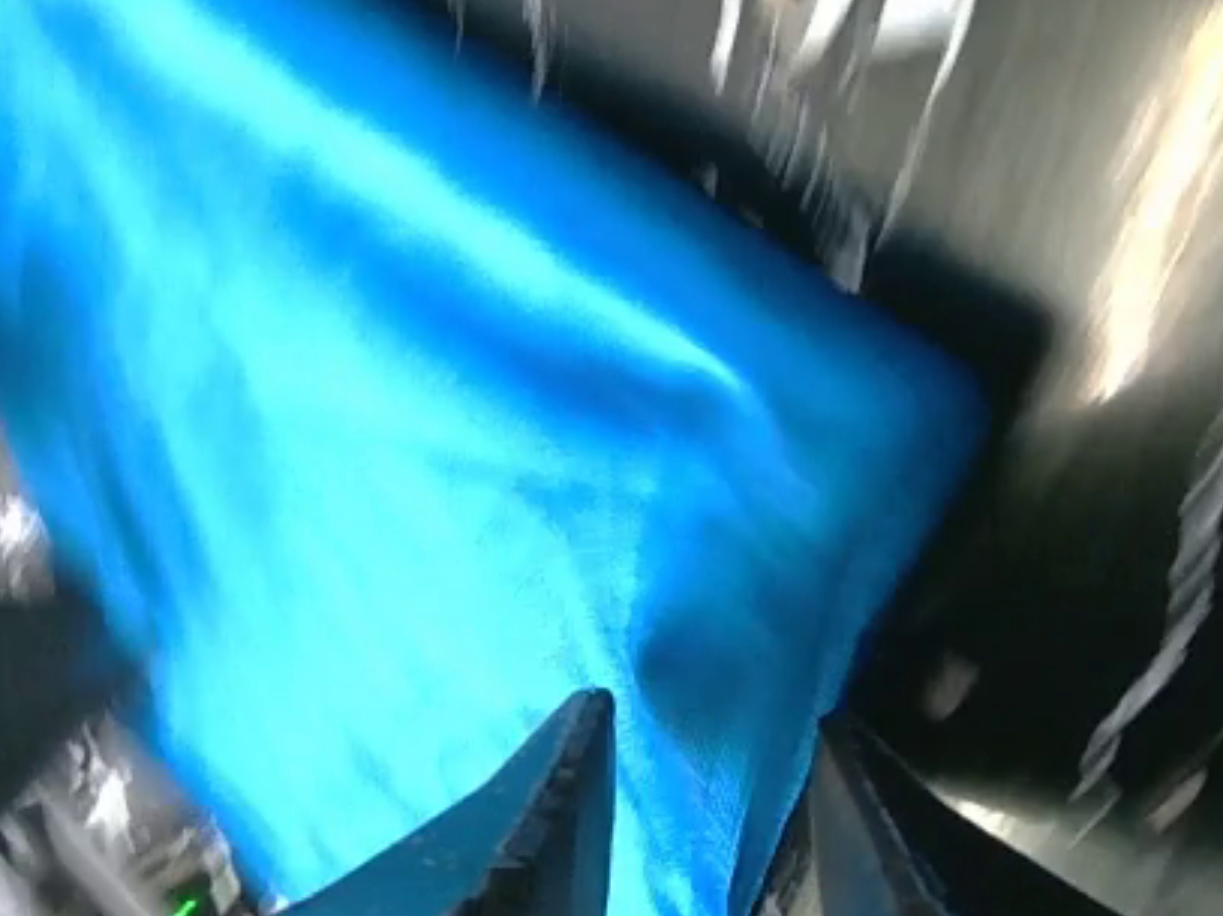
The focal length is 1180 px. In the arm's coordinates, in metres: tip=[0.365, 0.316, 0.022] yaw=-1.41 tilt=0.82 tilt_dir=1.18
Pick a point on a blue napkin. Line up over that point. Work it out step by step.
Blue napkin: pixel (419, 421)
Spot straight below the gripper: (735, 709)
Gap right in the image ≈ -0.060 m
Gap up in the image ≈ 0.027 m
Image right, in the arm's axes = (cos(yaw), sin(yaw)) = (cos(-1.41), sin(-1.41)) = (0.160, -0.987)
Image up, in the arm's axes = (-sin(yaw), cos(yaw)) = (0.987, 0.160)
Move = gap right × image right + gap up × image up = -0.060 × (0.160, -0.987) + 0.027 × (0.987, 0.160) = (0.017, 0.064) m
New position = tip + move = (0.365, 0.316) + (0.017, 0.064) = (0.382, 0.380) m
Distance to move = √(0.017² + 0.064²) = 0.066 m
Lined up to begin with (within 0.02 m)? 0.066 ≥ 0.02, so no
